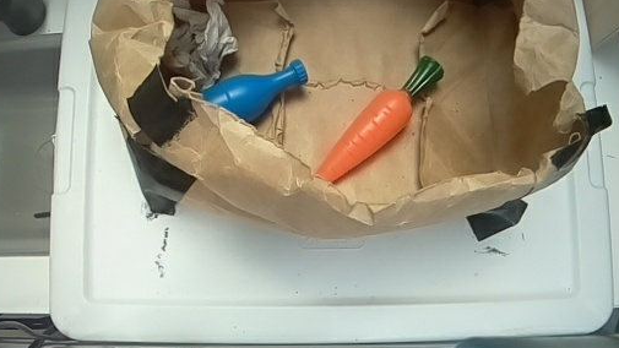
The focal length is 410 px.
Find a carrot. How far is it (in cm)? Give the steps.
Pixel: (386, 115)
Edges: (366, 107), (395, 135)
Size in pixels = √((395 - 366)² + (135 - 107)²) = 40 px
True size ≈ 2.8 cm
Distance = focal length × true size / size in pixels = 410 × 2.8 / 40 = 28.7 cm
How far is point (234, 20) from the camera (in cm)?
29.8
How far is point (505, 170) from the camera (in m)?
0.275
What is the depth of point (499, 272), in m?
0.285
